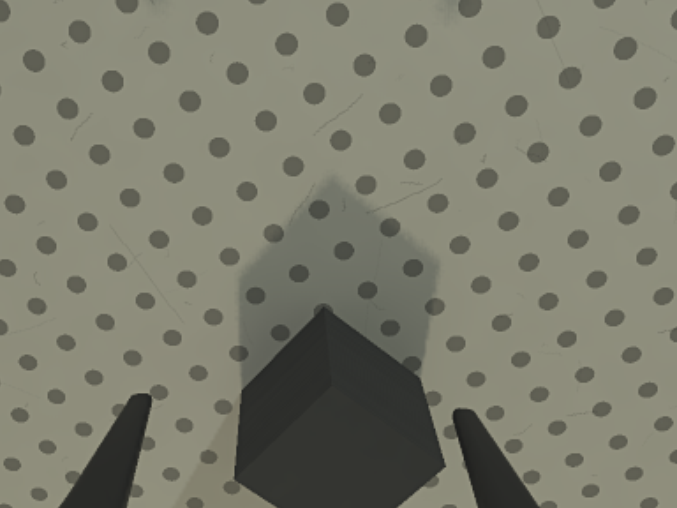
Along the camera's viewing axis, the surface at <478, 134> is 24.8cm out.
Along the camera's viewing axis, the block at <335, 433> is 23.6cm out.
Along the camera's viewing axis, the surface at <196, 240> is 25.7cm out.
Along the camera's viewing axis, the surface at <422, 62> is 23.6cm out.
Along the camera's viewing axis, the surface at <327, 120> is 24.2cm out.
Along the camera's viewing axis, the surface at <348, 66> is 23.5cm out.
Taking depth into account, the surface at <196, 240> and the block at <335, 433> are 8.1cm apart.
